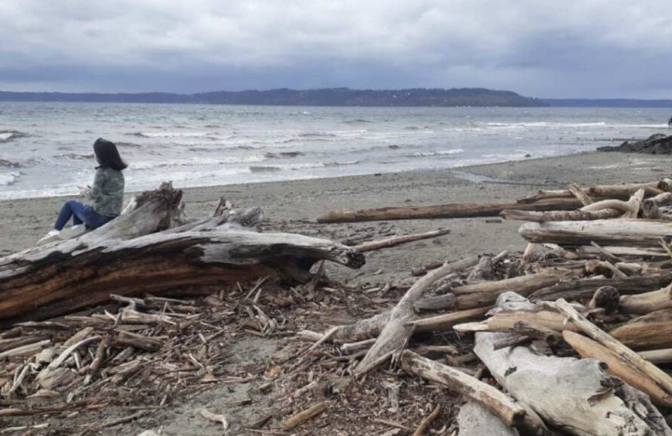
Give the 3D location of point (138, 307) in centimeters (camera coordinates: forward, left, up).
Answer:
(535, 174, -79)

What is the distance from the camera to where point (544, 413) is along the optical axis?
10.2 ft

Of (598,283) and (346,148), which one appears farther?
(346,148)

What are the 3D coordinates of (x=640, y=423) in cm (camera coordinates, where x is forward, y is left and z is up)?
(270, -136, -92)

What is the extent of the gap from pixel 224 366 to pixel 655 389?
2799 mm

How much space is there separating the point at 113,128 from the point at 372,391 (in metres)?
46.9

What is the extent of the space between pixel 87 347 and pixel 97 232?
139cm

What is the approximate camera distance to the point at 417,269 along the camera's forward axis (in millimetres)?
6366

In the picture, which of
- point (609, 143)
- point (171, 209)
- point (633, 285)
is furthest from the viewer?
point (609, 143)

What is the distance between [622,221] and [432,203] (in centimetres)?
830

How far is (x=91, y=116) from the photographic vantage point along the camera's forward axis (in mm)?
64434

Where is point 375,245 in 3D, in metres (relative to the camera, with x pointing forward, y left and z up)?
(7.39, -0.48, -0.33)

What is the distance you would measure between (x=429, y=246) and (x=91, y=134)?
120 ft

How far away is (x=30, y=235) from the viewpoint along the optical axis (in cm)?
1070

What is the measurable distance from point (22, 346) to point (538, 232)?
4316mm

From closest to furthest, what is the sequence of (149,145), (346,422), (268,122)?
(346,422)
(149,145)
(268,122)

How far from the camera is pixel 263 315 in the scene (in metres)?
5.20

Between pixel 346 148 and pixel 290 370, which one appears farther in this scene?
pixel 346 148

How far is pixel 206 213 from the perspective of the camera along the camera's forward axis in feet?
42.0

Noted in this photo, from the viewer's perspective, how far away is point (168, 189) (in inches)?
244

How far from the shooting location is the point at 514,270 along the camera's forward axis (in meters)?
5.45

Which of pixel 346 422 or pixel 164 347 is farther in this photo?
pixel 164 347

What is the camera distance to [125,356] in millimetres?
4571
